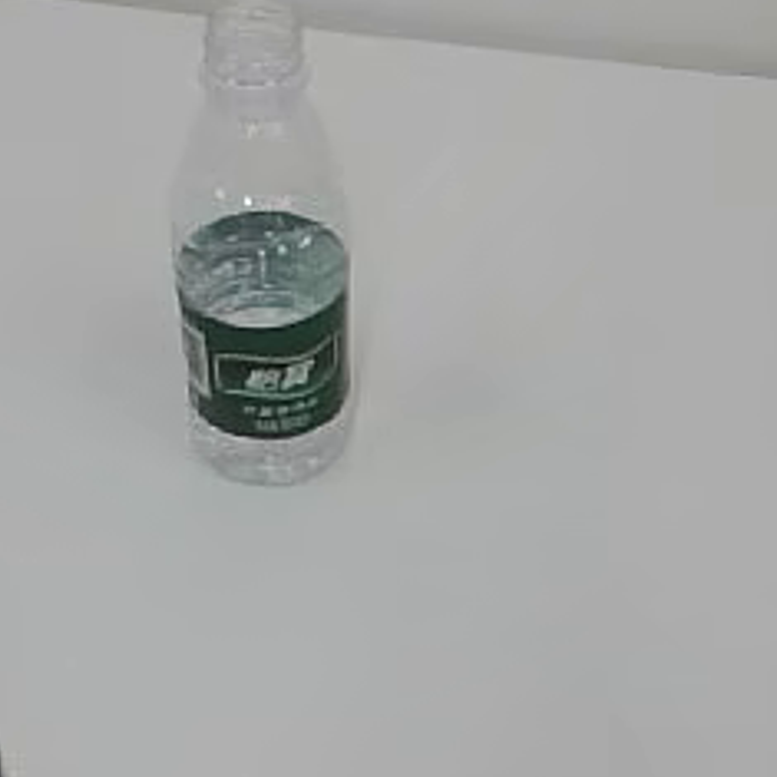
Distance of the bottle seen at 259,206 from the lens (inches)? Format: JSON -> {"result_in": 20.0}
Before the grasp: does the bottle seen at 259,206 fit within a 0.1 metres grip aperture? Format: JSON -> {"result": true}
